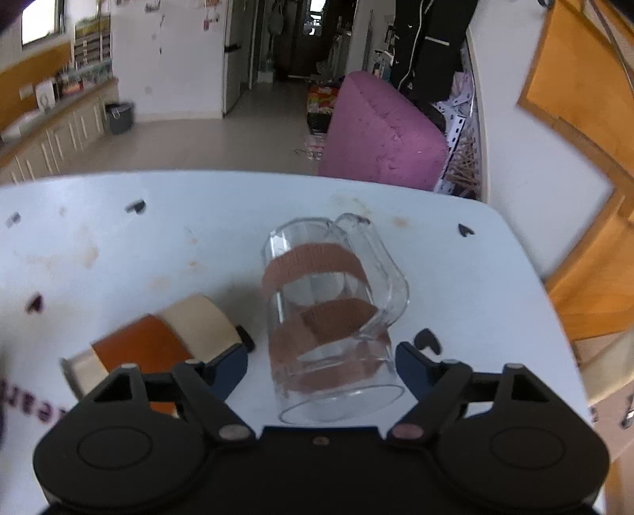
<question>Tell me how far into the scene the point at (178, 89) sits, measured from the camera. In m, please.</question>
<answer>Looks like 2.007 meters.</answer>
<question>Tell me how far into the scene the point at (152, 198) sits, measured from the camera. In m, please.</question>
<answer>Looks like 0.313 meters.</answer>
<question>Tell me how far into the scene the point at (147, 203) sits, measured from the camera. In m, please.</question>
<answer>Looks like 0.306 meters.</answer>
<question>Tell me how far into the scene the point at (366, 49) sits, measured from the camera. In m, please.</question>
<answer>Looks like 1.782 meters.</answer>
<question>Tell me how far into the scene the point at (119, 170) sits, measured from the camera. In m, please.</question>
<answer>Looks like 1.605 meters.</answer>
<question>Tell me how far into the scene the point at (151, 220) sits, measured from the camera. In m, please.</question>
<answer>Looks like 0.288 meters.</answer>
